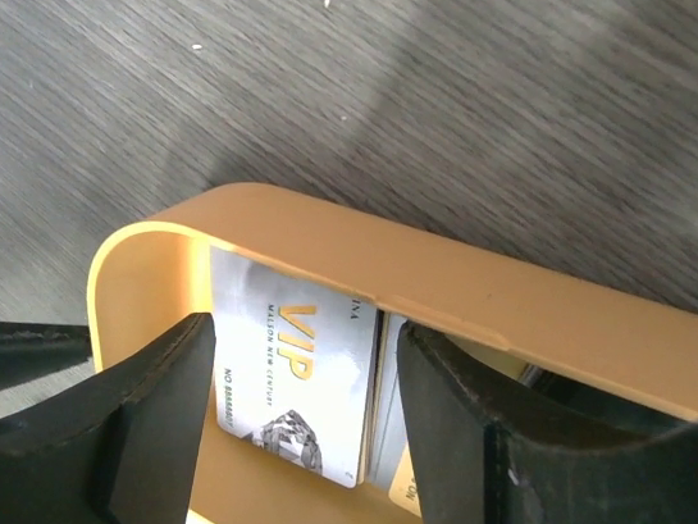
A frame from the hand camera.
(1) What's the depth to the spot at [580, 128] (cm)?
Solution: 12.0
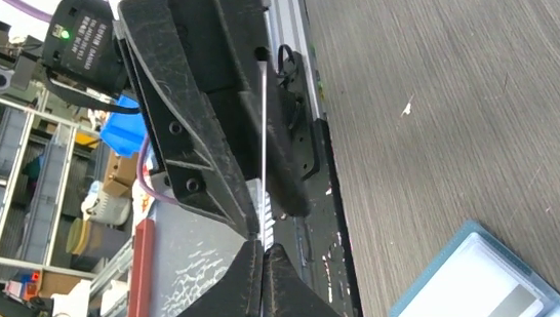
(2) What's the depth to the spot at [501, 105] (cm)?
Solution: 35.2
